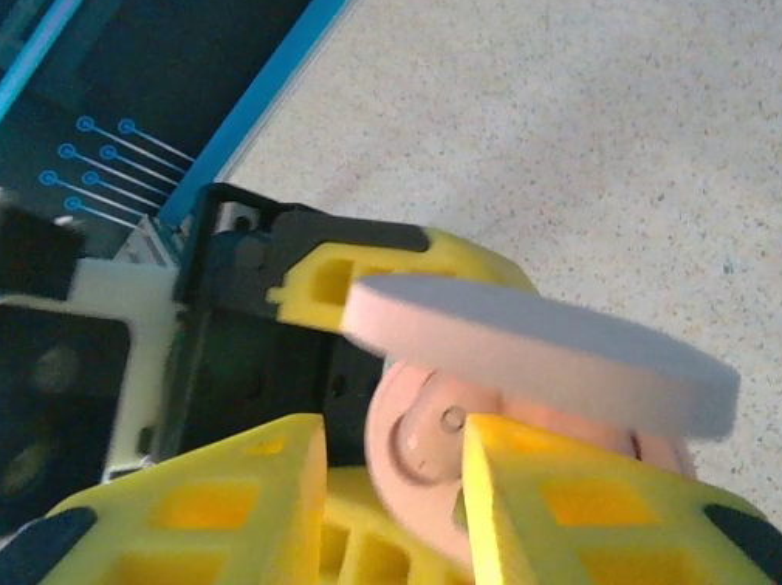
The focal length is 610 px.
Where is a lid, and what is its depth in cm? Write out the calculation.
Position in the image: (538, 353)
Endpoints: (349, 292), (736, 409)
Span in pixels = √((736 - 349)² + (409 - 292)²) = 404 px
Actual span ≈ 5.9 cm
Depth = focal length · actual span / span in pixels = 610 · 5.9 / 404 = 8.9 cm
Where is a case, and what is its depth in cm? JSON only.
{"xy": [421, 438], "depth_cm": 11.1}
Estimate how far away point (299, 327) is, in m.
0.172
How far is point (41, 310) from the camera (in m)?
0.108
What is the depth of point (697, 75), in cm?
42.7
